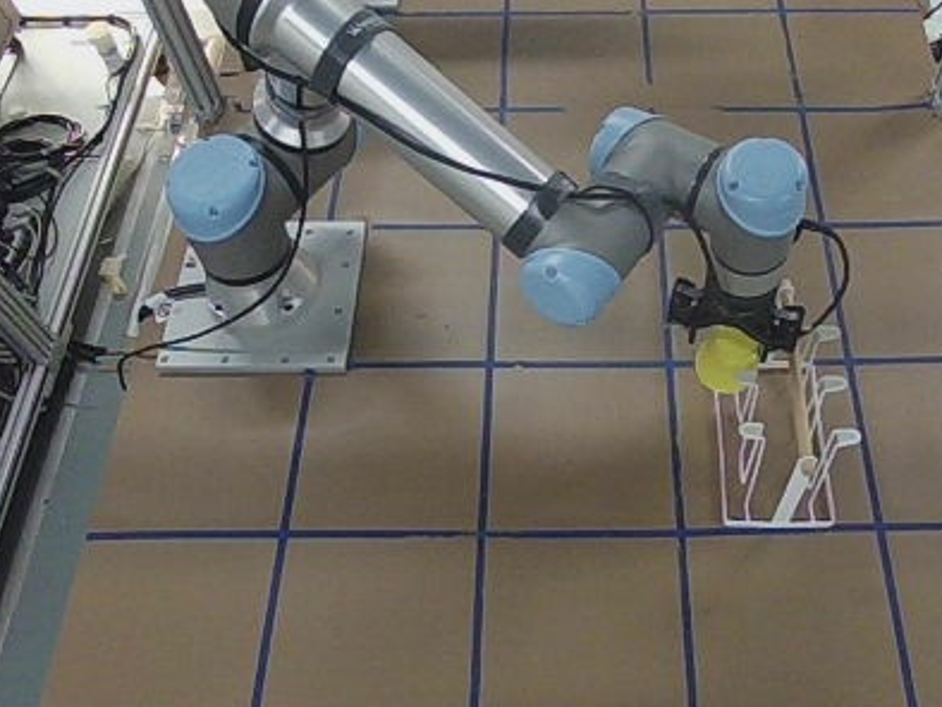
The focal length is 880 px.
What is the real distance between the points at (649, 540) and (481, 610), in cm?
21.3
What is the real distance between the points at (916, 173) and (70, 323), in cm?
183.8
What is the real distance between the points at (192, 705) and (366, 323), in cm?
52.6
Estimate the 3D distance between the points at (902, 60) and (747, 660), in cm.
104.6
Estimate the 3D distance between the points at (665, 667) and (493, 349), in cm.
47.2
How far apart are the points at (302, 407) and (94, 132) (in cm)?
163.5
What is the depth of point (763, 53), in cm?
148.8
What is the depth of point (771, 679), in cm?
97.5
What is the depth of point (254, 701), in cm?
97.0
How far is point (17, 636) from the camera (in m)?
1.819
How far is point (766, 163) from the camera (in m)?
0.732
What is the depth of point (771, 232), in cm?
75.4
